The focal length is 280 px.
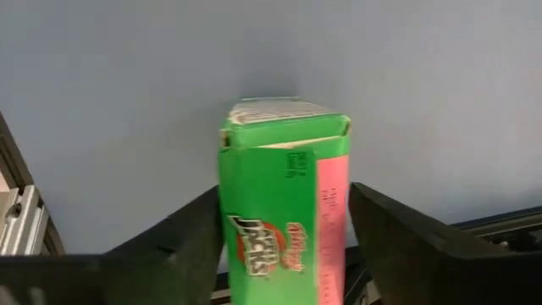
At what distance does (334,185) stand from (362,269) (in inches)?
5.90

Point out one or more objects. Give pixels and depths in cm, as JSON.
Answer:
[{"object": "dark grey tabletop", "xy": [127, 85], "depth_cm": 20.2}, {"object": "green printed cardboard cereal box", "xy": [284, 199], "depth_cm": 8.8}]

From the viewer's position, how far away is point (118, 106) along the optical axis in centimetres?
20.6

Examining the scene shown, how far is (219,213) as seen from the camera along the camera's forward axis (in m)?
0.090

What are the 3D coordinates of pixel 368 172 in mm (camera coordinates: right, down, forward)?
(76, 14, 209)

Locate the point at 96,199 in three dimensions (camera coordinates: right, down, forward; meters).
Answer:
(-0.140, 0.037, 0.225)

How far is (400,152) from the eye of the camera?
0.204 meters

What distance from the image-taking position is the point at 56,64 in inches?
7.90

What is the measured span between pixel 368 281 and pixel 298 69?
16.1 cm

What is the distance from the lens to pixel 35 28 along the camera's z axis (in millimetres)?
195

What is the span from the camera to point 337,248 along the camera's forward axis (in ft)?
0.304

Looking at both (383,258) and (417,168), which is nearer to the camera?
(383,258)

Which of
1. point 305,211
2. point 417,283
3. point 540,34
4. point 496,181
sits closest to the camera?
point 417,283

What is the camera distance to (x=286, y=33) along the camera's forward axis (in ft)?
0.621

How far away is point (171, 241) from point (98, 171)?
19.2 cm

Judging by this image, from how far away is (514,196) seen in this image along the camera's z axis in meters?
0.208

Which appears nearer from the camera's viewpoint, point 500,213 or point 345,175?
point 345,175

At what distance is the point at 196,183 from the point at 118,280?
182 mm
